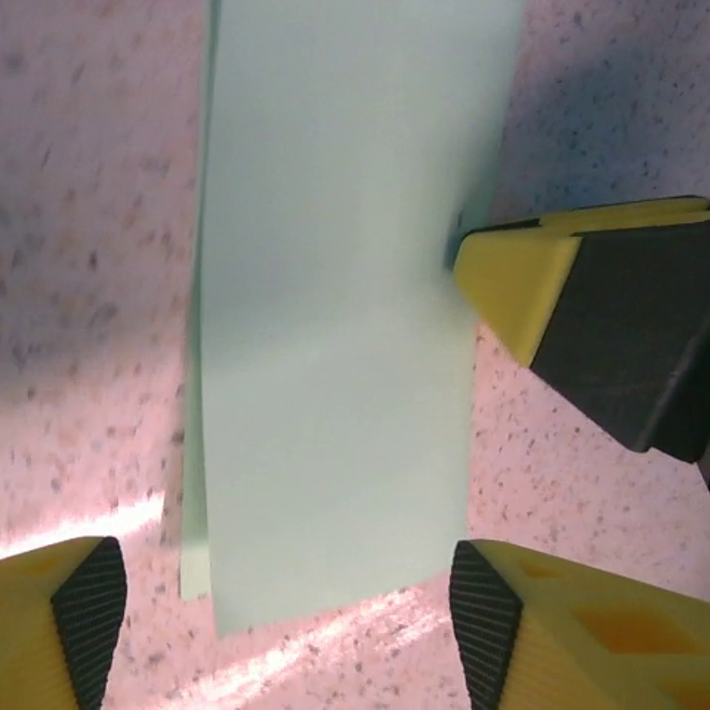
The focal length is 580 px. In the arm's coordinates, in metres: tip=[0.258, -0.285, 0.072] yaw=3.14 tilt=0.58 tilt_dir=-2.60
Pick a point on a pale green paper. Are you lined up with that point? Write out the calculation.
Pale green paper: at (358, 111)
Going straight down, the gripper lands at: (168, 451)
Gap right in the picture ≈ 0.054 m
Gap up in the picture ≈ 0.087 m
Picture right, in the arm's axes = (cos(yaw), sin(yaw)) = (cos(3.14), sin(3.14)) = (-1.000, 0.002)
Picture up, in the arm's axes = (-sin(yaw), cos(yaw)) = (-0.002, -1.000)
Move = gap right × picture right + gap up × picture up = 0.054 × (-1.000, 0.002) + 0.087 × (-0.002, -1.000) = (-0.054, -0.087) m
New position = tip + move = (0.258, -0.285) + (-0.054, -0.087) = (0.204, -0.372) m
Length of the move = √((-0.054)² + (-0.087)²) = 0.102 m
Lined up (within 0.02 m)? 0.102 ≥ 0.02, so no
